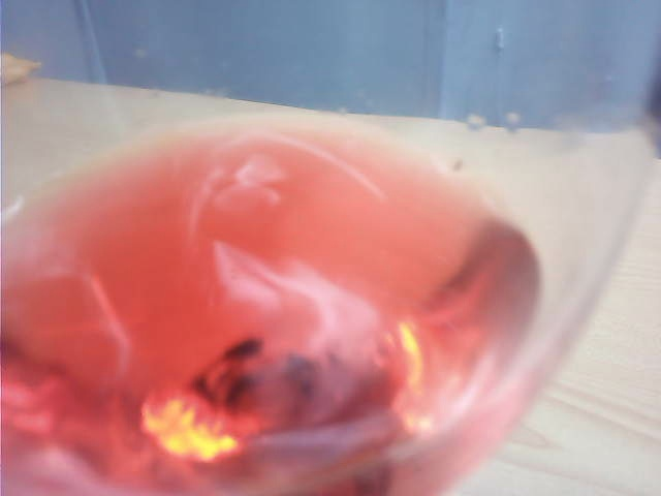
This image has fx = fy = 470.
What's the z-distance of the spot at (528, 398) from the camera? 20.2 cm
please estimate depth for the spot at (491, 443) 18.4 cm
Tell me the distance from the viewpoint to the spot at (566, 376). 21.2 cm
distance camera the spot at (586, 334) 23.7 cm
